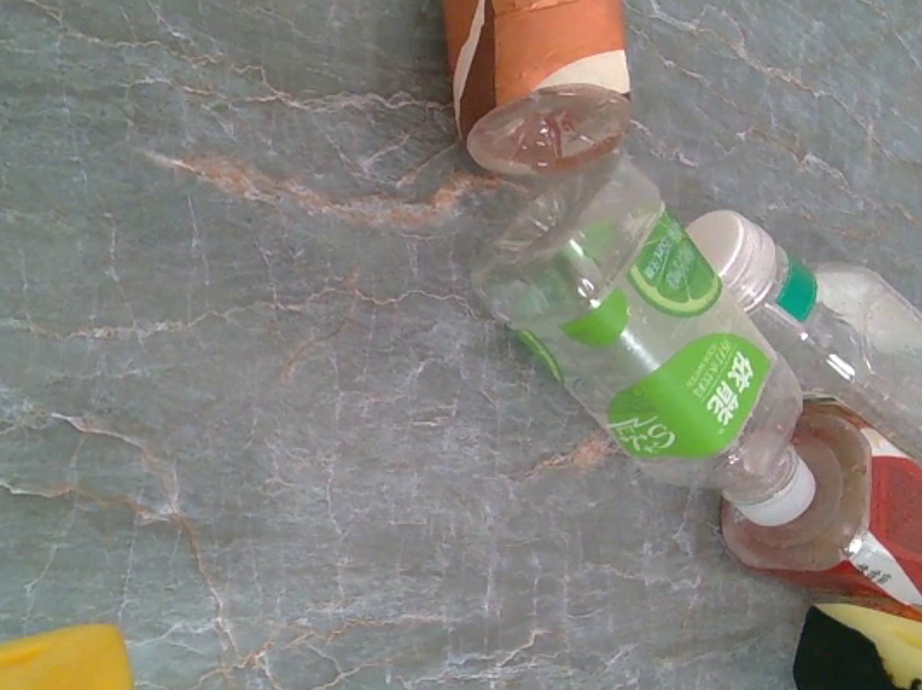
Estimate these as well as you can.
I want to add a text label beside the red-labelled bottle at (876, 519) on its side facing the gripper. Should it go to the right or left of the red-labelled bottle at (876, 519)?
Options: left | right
left
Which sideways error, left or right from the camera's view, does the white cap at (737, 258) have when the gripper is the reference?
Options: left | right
right
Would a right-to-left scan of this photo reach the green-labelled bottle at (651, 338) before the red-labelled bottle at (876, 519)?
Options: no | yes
no
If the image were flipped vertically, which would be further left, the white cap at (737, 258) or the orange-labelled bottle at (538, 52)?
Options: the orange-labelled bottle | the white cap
the orange-labelled bottle
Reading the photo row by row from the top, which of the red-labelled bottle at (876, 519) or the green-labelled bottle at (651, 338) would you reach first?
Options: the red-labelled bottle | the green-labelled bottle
the green-labelled bottle
